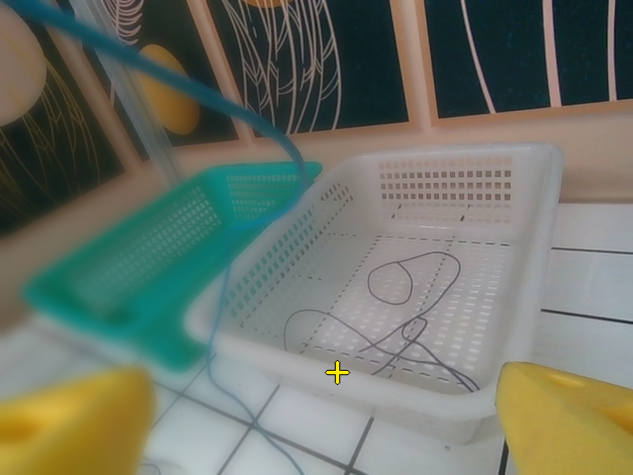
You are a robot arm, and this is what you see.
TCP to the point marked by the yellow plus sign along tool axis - 11.0 cm
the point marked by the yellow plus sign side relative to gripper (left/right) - right
